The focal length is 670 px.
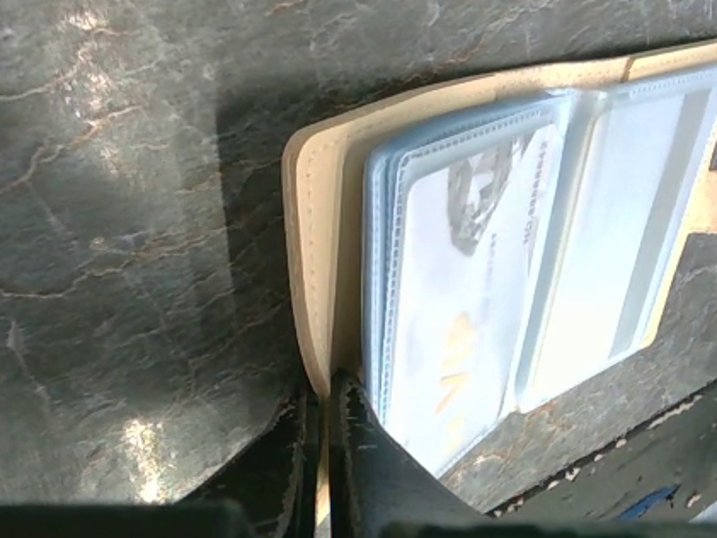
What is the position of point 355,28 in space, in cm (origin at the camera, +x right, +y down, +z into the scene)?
(-0.1, -4.2, 12.0)

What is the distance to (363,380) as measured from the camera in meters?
0.141

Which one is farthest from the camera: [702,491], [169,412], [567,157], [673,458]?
[702,491]

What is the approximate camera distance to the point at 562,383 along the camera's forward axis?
21.4cm

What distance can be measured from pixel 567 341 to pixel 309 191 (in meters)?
0.118

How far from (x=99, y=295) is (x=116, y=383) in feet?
0.063

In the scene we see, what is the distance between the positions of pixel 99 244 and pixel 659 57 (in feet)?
0.462

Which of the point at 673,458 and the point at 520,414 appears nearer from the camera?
the point at 520,414

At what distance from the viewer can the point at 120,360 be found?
0.119m

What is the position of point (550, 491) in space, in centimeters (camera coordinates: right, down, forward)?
(7.5, 8.7, 25.9)

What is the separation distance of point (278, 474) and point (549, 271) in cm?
11.1

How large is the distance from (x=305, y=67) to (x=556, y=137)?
0.065 metres

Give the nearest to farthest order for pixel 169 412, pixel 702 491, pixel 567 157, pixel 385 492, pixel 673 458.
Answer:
1. pixel 385 492
2. pixel 169 412
3. pixel 567 157
4. pixel 673 458
5. pixel 702 491

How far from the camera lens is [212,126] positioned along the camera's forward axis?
111 millimetres

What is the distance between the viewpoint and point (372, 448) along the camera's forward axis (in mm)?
98

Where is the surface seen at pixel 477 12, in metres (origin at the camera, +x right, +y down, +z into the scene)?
(0.024, -0.051, 0.136)

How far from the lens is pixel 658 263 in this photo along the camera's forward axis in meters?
0.216

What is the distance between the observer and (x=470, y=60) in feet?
0.459

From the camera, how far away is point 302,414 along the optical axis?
115 mm

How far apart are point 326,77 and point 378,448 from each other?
6.5cm

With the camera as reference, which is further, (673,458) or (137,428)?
(673,458)

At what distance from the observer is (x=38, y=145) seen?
9.6 centimetres
